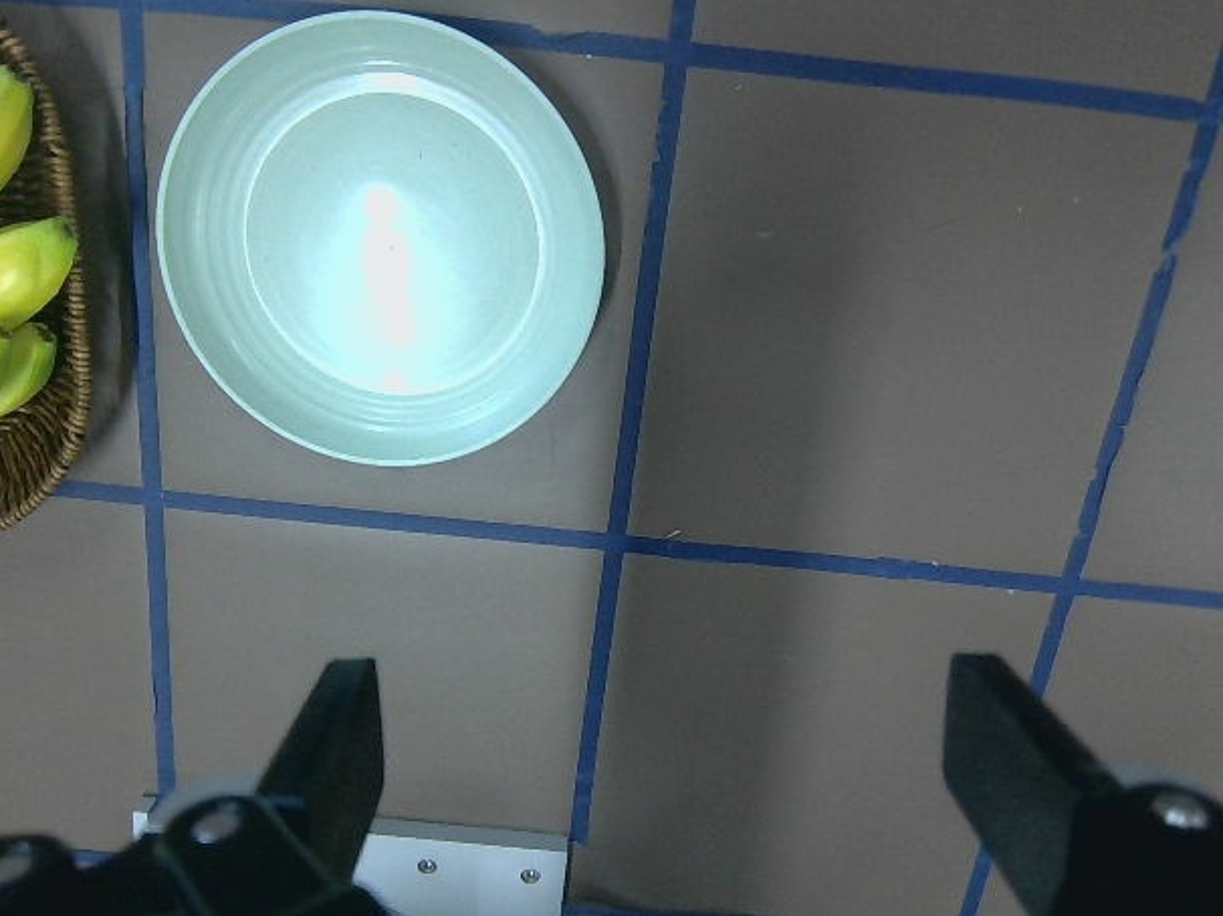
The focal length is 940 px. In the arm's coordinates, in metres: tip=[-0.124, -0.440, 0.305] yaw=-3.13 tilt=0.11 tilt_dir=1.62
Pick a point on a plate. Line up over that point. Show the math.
Plate: pixel (382, 229)
Where the gripper would land: (628, 328)
Gap right in the picture ≈ -0.110 m
Gap up in the picture ≈ 0.049 m
Picture right, in the arm's axes = (cos(yaw), sin(yaw)) = (cos(-3.13), sin(-3.13)) = (-1.000, -0.012)
Picture up, in the arm's axes = (-sin(yaw), cos(yaw)) = (0.012, -1.000)
Move = gap right × picture right + gap up × picture up = -0.110 × (-1.000, -0.012) + 0.049 × (0.012, -1.000) = (0.111, -0.048) m
Goal = tip + move = (-0.124, -0.440) + (0.111, -0.048) = (-0.013, -0.488) m
Distance to move = √(0.111² + (-0.048)²) = 0.121 m
Already lined up (within 0.02 m)? 0.121 ≥ 0.02, so no
